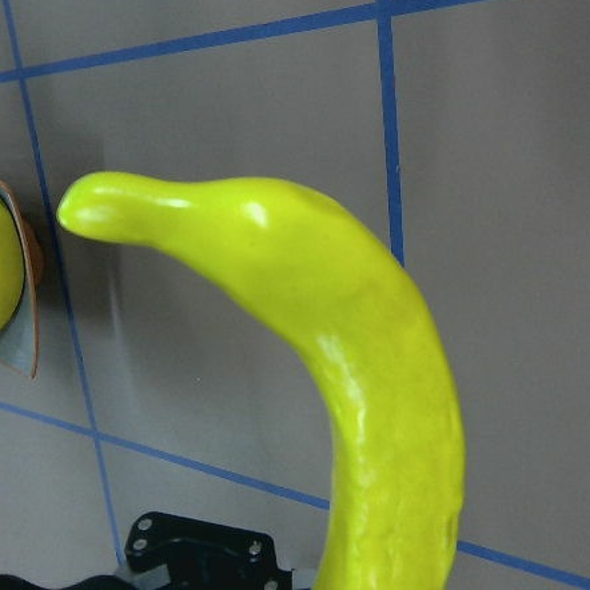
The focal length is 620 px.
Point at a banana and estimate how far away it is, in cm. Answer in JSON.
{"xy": [274, 242], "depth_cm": 13.0}
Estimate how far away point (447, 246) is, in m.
0.421
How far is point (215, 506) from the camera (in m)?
0.635
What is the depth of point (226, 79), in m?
0.480
